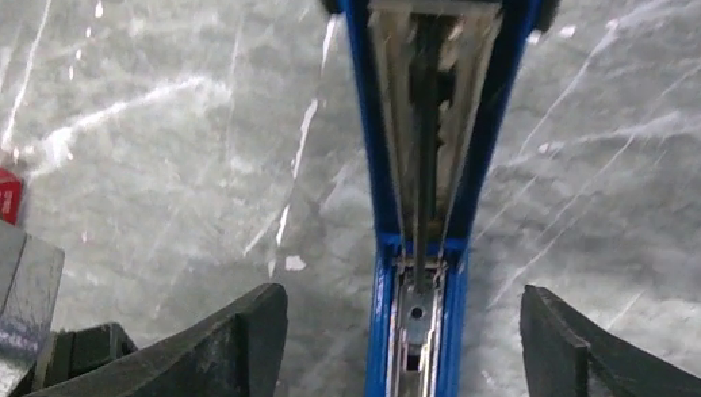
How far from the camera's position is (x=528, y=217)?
19.4 centimetres

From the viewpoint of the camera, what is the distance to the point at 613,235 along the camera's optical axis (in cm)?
18.3

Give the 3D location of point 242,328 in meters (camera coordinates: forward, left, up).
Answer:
(0.121, 0.021, -0.026)

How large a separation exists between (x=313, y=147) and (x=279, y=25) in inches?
1.79

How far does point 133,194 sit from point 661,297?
0.213 meters

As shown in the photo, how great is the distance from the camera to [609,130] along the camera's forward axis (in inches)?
7.07

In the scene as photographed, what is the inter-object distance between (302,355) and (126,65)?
13.7cm

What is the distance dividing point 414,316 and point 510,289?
5.1 centimetres

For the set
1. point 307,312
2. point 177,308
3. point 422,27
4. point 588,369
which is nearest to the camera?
point 588,369

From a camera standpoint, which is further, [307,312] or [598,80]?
[307,312]

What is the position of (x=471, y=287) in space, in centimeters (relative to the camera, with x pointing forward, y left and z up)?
(20.7, -4.4, -3.2)

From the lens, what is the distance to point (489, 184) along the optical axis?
198 mm

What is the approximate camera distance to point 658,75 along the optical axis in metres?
0.171

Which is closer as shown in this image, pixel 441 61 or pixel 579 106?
pixel 441 61

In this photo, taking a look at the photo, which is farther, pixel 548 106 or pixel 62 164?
pixel 62 164

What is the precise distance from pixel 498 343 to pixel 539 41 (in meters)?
0.105

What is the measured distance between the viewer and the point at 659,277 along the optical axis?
17.9 centimetres

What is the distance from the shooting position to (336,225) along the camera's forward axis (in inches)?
8.86

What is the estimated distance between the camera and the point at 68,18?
10.25 inches

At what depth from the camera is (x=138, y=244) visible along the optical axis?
0.266 meters

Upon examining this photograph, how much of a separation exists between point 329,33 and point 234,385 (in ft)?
0.451

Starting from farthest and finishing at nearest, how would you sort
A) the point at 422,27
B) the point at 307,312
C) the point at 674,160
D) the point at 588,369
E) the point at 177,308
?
the point at 177,308, the point at 307,312, the point at 674,160, the point at 422,27, the point at 588,369

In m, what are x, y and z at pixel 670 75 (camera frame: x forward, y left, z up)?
(0.170, -0.097, 0.038)
